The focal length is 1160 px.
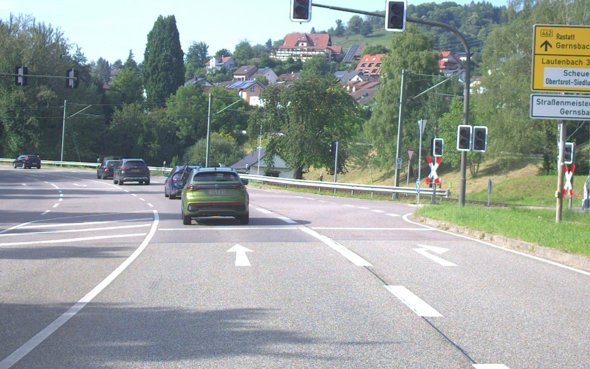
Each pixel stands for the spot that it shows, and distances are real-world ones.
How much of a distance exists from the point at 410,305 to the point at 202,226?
1614 centimetres

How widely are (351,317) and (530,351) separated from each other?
2519 mm

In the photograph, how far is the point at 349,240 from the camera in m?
23.2

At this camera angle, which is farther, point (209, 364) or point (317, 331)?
point (317, 331)

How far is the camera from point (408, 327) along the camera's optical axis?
11.0 m

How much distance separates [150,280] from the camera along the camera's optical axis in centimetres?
1531

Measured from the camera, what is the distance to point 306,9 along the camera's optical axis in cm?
3509

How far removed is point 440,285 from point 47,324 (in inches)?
222

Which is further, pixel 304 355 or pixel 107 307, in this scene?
pixel 107 307

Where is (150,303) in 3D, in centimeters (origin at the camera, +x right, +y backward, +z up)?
(-160, -1281, -130)

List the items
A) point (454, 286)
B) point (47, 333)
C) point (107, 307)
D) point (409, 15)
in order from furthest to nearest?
point (409, 15) → point (454, 286) → point (107, 307) → point (47, 333)

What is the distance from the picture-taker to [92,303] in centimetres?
1270

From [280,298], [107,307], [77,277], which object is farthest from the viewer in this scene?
[77,277]

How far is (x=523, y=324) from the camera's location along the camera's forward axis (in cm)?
1123

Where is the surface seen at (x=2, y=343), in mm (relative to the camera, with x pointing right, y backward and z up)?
(-2471, -9830, -1333)

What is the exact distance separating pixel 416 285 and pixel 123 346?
5941mm

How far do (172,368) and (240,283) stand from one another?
6.35 metres

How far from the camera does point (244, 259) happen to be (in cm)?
1866

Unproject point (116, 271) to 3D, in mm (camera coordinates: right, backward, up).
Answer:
(-2537, -16495, -1228)

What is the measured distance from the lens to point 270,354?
9.38m

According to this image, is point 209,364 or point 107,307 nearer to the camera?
point 209,364

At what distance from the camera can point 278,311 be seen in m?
12.0

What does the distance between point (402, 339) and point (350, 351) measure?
0.84 metres
